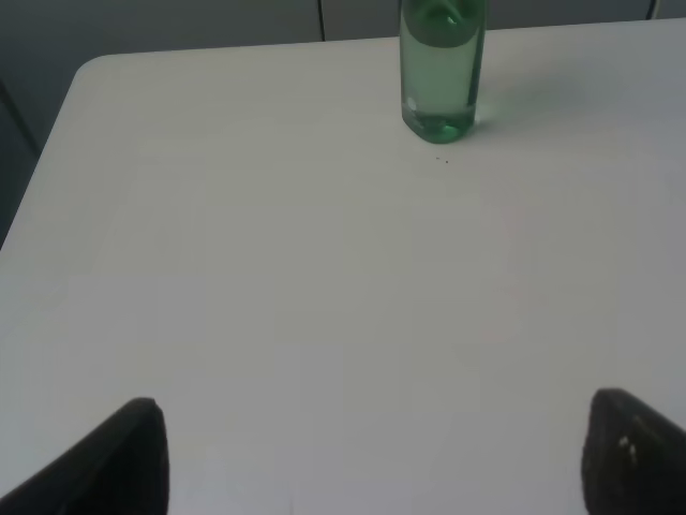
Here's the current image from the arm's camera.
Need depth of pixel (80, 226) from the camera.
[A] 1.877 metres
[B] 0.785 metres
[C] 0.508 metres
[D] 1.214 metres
C
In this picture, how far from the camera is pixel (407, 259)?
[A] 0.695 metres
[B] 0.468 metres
B
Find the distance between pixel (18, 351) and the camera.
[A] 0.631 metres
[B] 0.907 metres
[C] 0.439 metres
C
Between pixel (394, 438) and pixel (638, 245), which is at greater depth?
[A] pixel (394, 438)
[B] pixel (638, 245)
B
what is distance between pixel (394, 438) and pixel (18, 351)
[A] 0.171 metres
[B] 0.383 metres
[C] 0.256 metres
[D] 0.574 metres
C
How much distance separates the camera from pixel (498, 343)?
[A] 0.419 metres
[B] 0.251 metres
A
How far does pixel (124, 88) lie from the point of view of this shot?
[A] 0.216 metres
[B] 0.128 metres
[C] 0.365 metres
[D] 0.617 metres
D
